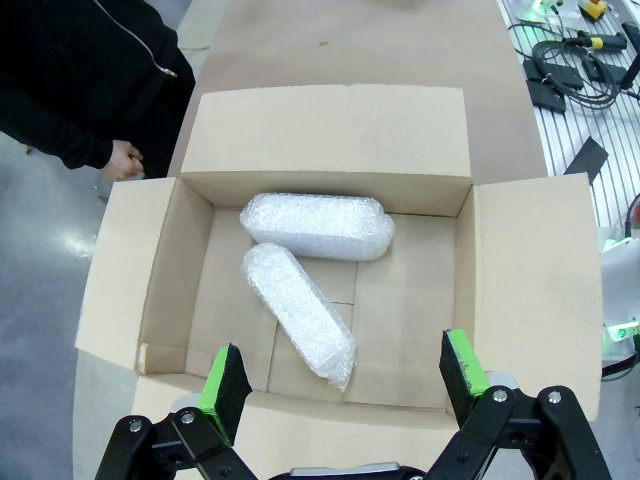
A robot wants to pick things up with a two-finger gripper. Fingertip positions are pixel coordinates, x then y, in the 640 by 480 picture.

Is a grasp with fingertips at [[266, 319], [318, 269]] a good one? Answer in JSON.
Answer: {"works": true}

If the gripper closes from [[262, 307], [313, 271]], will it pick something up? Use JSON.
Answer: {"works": true}

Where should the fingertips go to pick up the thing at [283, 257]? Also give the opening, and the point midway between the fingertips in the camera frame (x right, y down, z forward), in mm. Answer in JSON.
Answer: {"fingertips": [[280, 333], [333, 291]], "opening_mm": 76, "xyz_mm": [-14, 76, 400]}

